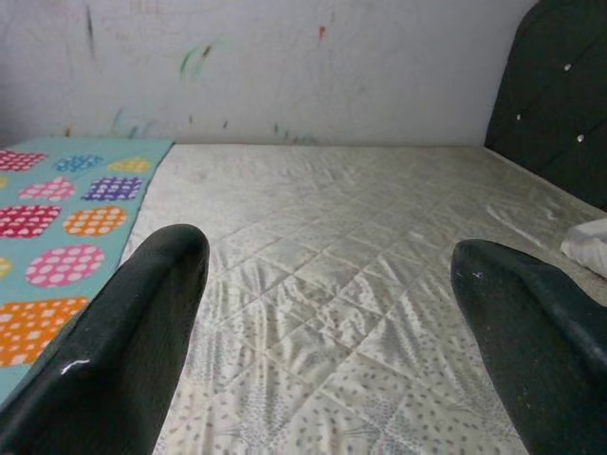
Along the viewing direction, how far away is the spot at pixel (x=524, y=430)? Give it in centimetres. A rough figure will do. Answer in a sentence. The spot at pixel (x=524, y=430) appears at a camera distance of 7 cm.
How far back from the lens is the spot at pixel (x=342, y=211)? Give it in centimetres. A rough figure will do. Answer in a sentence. Seen from the camera, the spot at pixel (x=342, y=211) lies at a depth of 96 cm.
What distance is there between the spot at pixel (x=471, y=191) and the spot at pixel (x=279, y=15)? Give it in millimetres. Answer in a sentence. A straight line from the spot at pixel (x=471, y=191) to the spot at pixel (x=279, y=15) would be 810 mm long.
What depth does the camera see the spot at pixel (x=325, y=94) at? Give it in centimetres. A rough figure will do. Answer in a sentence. The spot at pixel (x=325, y=94) has a depth from the camera of 136 cm.
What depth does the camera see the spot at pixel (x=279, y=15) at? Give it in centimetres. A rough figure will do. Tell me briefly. The spot at pixel (x=279, y=15) sits 122 cm from the camera.
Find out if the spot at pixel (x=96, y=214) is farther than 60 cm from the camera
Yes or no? yes
